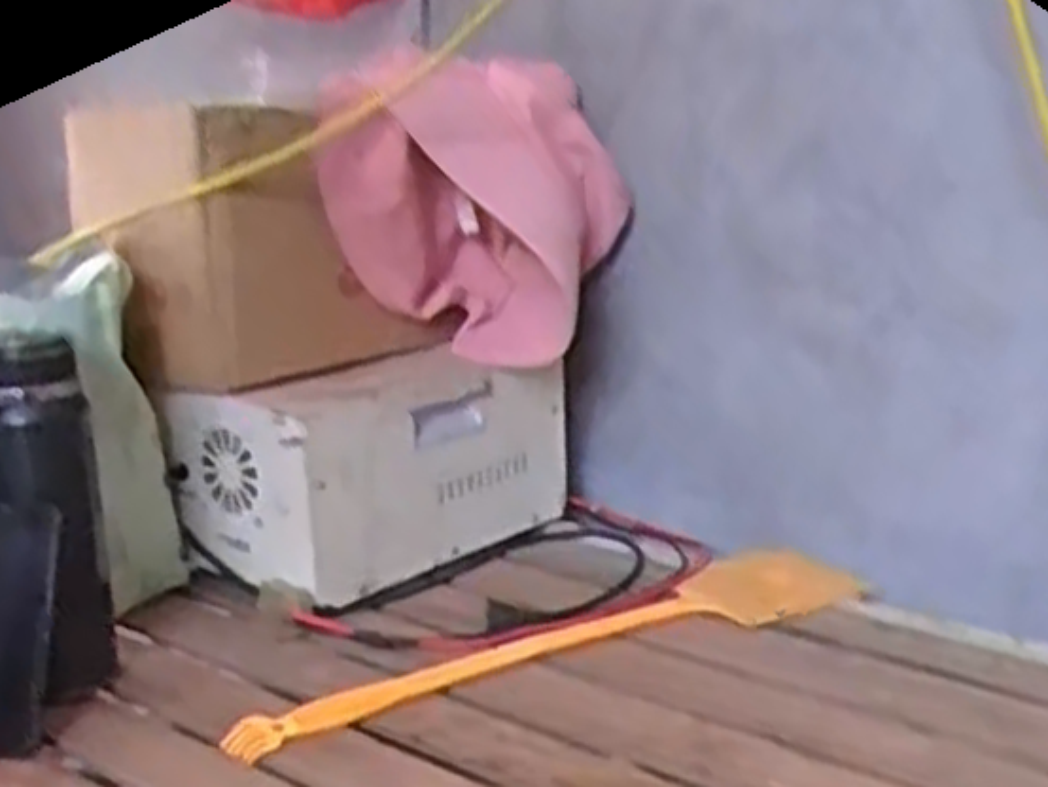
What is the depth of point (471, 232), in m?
1.216
